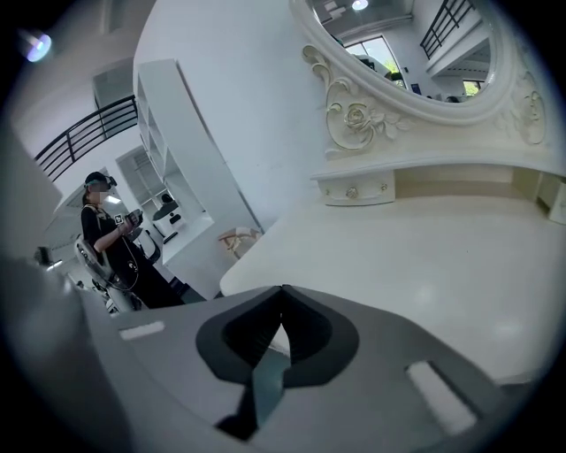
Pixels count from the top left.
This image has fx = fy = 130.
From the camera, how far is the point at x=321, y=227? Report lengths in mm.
288 millimeters
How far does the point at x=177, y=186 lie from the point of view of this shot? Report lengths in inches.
43.3 inches
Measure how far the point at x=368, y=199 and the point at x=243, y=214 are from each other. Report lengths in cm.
78.1 centimeters
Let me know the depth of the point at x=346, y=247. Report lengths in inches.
8.4 inches
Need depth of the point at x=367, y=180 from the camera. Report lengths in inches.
9.7 inches
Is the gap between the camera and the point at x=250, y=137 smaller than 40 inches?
Yes
